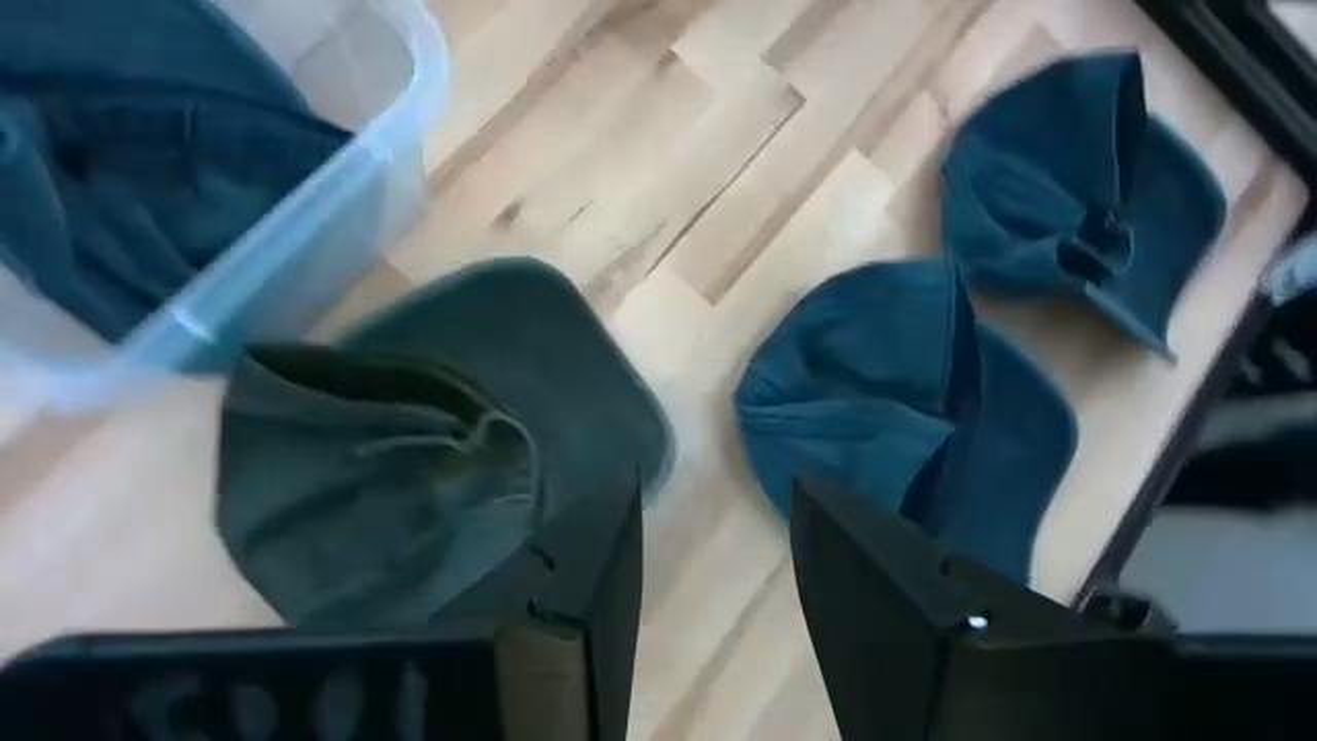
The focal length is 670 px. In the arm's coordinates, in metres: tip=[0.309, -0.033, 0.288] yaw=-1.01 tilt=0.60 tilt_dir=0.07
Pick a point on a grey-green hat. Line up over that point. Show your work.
Grey-green hat: pixel (381, 484)
Where the gripper would land: (538, 493)
Offset right in the image ≈ -0.079 m
Offset up in the image ≈ 0.005 m
Image right, in the arm's axes = (cos(yaw), sin(yaw)) = (cos(-1.01), sin(-1.01)) = (0.532, -0.847)
Image up, in the arm's axes = (-sin(yaw), cos(yaw)) = (0.847, 0.532)
Move = offset right * image right + offset up * image up = -0.079 * (0.532, -0.847) + 0.005 * (0.847, 0.532) = (-0.038, 0.070) m
New position = tip + move = (0.309, -0.033) + (-0.038, 0.070) = (0.271, 0.037) m
Length of the move = sqrt((-0.038)^2 + 0.070^2) = 0.080 m
Lined up already (within 0.02 m)? 0.080 >= 0.02, so no
